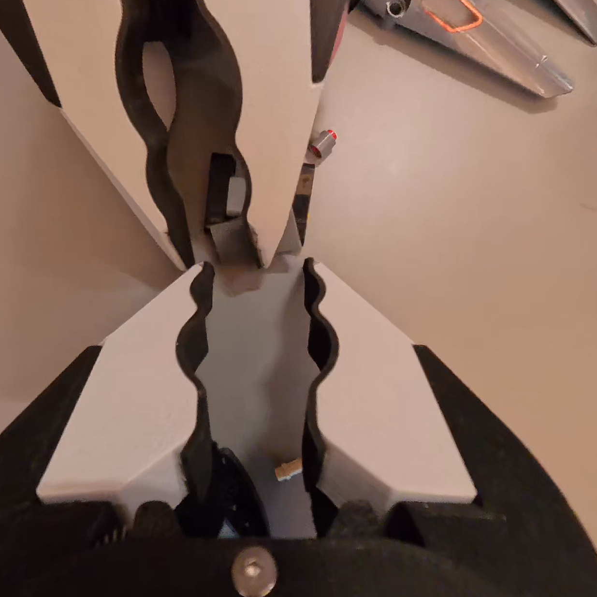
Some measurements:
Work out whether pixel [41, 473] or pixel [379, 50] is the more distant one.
Pixel [379, 50]
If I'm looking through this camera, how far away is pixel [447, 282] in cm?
16.3 cm
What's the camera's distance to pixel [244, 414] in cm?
15.3 cm
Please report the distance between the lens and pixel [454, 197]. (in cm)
16.6 cm
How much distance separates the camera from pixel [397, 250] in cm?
16.3 cm
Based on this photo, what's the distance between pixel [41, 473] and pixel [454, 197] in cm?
16.5 cm
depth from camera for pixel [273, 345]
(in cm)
15.6 cm
